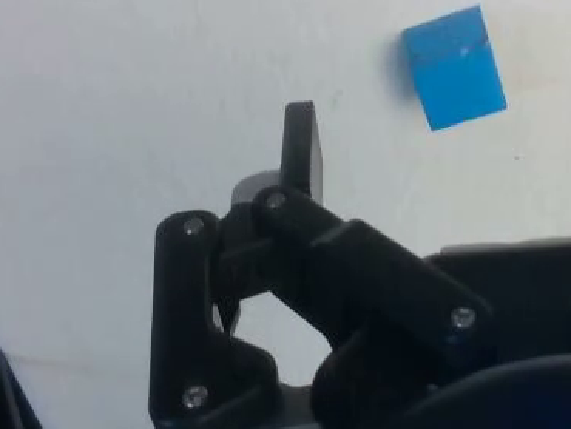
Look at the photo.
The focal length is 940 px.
Looking at the blue cube at (454,67) and the surface at (142,142), the one further back is the surface at (142,142).
The front-to-back separation from the surface at (139,20) back to the surface at (56,267) is 138 millimetres.
Out of the surface at (273,14) and the surface at (409,226), closest to the camera is the surface at (273,14).
The camera is separated from the surface at (28,195) by 691 millimetres.
The real-world distance between the surface at (273,14) and the blue cube at (454,67) is approximately 120 millimetres.
distance from the surface at (56,267) to the surface at (39,170) is roughly 93 millimetres
The surface at (39,170) has a depth from the camera of 677 millimetres.
